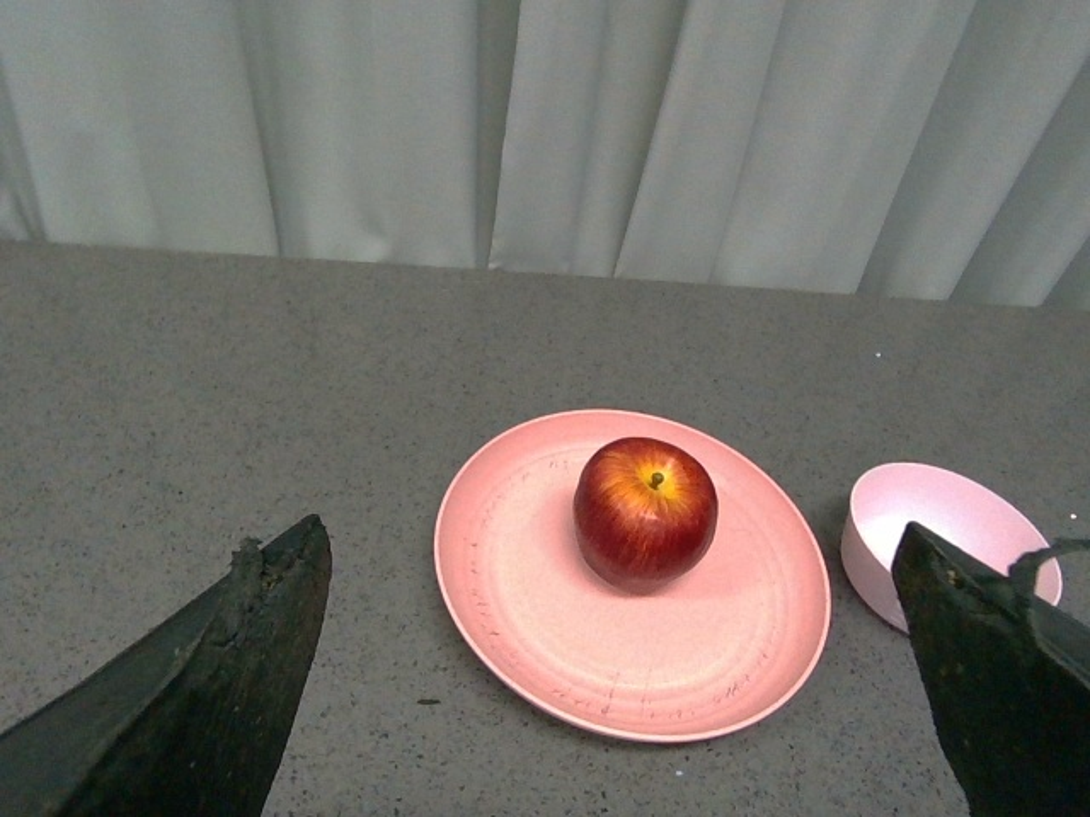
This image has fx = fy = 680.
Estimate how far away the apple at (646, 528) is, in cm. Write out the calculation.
Physical size ≈ 8.3 cm
Edges: (646, 438), (646, 591)
Size in the image = 591 - 438 = 153 px
Distance from the camera = focal length × physical size / size in the image = 680 × 8.3 / 153 = 36.9 cm
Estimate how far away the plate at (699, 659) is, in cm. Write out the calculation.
Physical size ≈ 22.0 cm
Edges: (449, 485), (814, 667)
Size in the image = √((814 - 449)² + (667 - 485)²) = 408 px
Distance from the camera = focal length × physical size / size in the image = 680 × 22.0 / 408 = 36.7 cm
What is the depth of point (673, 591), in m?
0.39
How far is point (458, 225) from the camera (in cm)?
63.7
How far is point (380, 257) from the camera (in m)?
0.66
